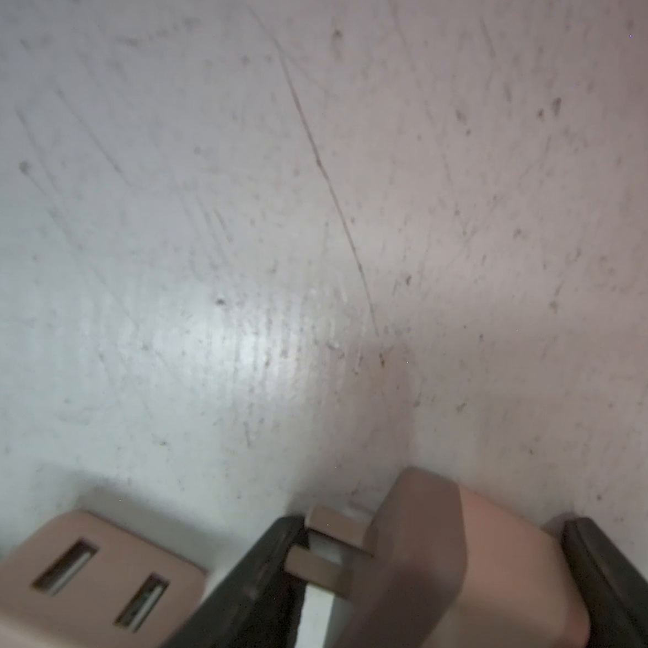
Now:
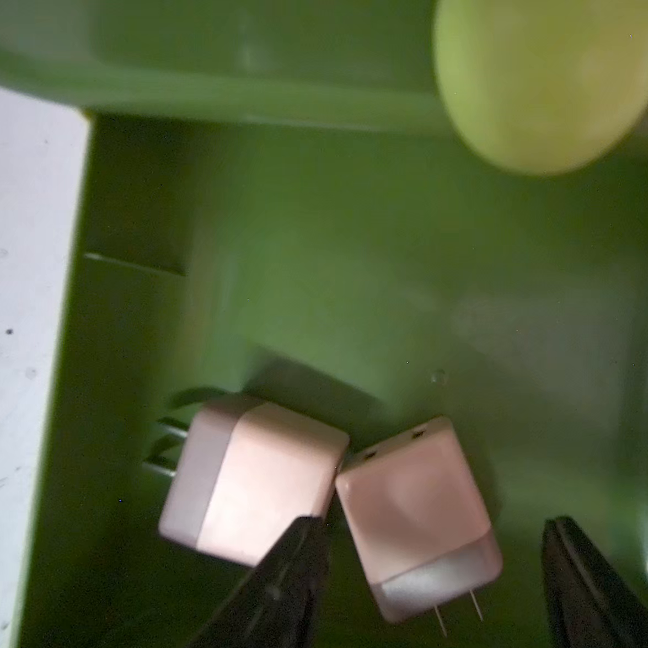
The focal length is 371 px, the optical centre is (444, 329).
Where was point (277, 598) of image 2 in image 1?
on the gripper
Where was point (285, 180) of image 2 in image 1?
out of view
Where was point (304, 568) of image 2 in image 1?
on the gripper
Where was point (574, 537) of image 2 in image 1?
on the gripper
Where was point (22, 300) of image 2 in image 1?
out of view
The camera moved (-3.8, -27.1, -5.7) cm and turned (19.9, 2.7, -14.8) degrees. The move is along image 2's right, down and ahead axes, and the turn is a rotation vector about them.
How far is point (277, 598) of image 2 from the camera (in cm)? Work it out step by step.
Match in image 1: it moves with the camera, so can't triangulate
Depth ≈ 7.2 cm
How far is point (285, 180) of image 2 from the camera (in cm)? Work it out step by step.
Match in image 1: out of view, so can't triangulate
Depth ≈ 13.7 cm
